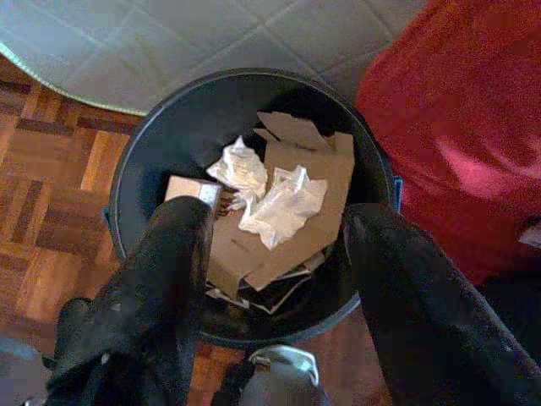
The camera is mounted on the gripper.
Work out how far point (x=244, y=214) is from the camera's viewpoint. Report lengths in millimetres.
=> It's 422 mm away.
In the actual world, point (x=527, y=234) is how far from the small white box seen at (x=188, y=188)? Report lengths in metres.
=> I'd say 0.37 m.
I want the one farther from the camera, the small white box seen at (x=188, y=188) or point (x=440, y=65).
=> The small white box seen at (x=188, y=188) lies farther out.
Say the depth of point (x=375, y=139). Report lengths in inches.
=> 12 in.
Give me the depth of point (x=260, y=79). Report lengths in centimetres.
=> Point (x=260, y=79) sits about 35 cm away.
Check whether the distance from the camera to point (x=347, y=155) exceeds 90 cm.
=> no
